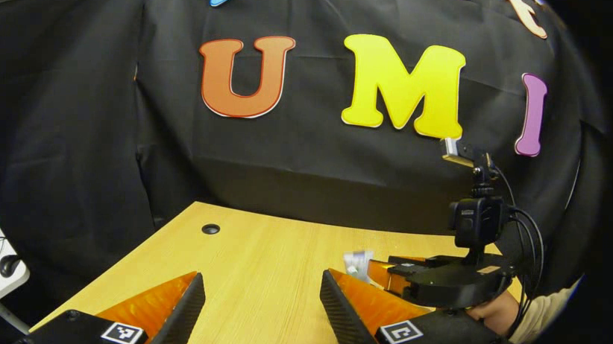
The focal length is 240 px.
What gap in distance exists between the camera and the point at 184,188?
716mm

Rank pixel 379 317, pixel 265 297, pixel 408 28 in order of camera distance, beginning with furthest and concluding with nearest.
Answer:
pixel 408 28 > pixel 265 297 > pixel 379 317

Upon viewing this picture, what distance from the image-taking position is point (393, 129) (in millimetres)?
612

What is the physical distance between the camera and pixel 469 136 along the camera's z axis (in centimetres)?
57.0

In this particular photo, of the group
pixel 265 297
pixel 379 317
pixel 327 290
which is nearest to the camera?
pixel 379 317

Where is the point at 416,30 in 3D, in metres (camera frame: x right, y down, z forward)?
(0.343, -0.463, 0.524)

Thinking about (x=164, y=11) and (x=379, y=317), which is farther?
(x=164, y=11)

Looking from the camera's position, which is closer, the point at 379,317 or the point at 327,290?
the point at 379,317

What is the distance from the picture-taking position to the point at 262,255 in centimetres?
50.9

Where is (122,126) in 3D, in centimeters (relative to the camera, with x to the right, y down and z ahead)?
(-53.6, -16.4, 54.2)

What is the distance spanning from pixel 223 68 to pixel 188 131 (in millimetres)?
246

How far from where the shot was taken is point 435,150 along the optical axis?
60.9cm

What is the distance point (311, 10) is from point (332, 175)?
0.57m

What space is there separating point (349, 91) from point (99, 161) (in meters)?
0.74

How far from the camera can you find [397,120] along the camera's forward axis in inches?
23.79

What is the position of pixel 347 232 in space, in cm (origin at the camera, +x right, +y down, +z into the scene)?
(11.8, 19.1, 64.5)

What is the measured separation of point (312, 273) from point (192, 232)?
1.050 ft

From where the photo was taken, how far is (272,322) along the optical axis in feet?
1.08

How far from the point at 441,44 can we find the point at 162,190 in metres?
1.04

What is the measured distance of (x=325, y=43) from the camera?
1.909 ft

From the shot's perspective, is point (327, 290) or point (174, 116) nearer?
point (327, 290)

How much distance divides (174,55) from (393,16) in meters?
0.68

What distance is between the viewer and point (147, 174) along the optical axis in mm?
647
